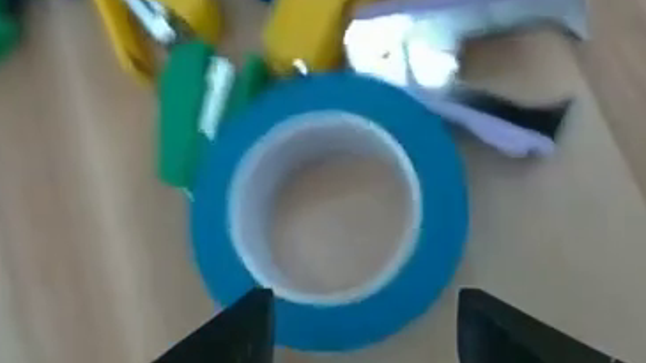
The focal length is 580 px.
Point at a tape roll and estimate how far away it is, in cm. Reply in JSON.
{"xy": [326, 115], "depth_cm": 12.8}
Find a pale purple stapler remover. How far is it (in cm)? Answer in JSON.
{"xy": [409, 30], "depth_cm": 13.9}
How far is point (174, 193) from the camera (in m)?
0.157
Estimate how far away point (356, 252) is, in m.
0.144
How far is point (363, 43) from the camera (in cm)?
14.1
